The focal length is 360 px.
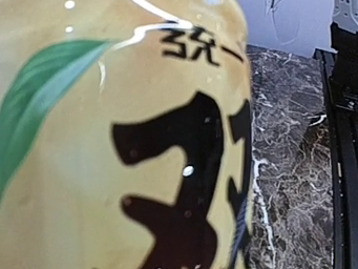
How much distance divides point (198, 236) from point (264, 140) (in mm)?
449

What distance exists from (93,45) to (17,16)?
0.041 ft

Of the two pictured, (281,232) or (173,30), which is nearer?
(173,30)

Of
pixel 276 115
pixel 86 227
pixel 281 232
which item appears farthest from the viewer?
pixel 276 115

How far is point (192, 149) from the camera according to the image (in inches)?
1.85

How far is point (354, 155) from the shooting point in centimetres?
46.9

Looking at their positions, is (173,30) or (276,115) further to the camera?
(276,115)

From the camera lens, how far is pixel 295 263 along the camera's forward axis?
315mm

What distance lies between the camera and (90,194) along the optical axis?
0.138 ft

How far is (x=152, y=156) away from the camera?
44mm

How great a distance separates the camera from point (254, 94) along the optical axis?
1.949 feet

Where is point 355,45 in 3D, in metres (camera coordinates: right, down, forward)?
(0.302, -0.149, 0.553)

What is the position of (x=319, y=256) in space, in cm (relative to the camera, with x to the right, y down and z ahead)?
(14.1, 11.6, 32.3)

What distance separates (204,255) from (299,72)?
27.85 inches

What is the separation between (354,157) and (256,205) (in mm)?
191

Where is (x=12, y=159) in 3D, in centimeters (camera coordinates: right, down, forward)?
(-2.1, 0.3, 4.2)

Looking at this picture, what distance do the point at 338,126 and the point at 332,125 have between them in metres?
0.010

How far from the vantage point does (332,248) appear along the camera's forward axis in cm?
33.2

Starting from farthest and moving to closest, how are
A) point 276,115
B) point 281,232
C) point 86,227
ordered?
point 276,115, point 281,232, point 86,227

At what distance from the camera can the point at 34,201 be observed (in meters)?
0.042

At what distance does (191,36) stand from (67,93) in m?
0.019

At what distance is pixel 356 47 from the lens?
0.553m
